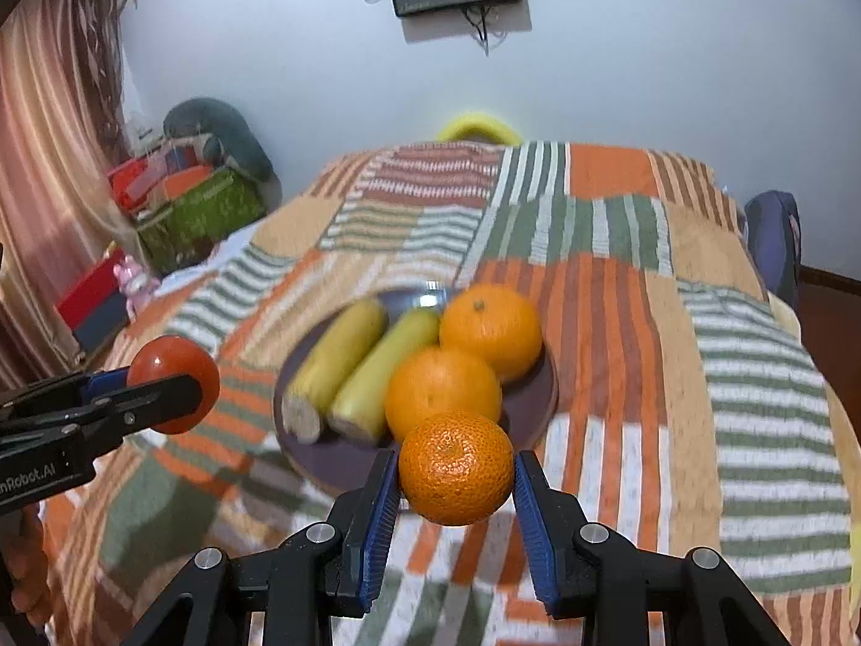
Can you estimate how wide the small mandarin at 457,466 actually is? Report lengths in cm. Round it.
~3 centimeters.
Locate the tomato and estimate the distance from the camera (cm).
173,366, 14 centimeters
